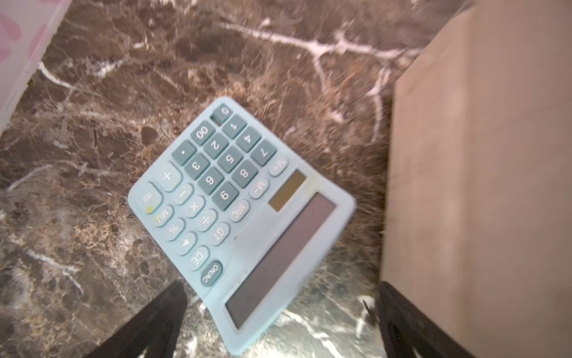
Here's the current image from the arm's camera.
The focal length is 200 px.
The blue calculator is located 57 millimetres from the end effector's fingertips.
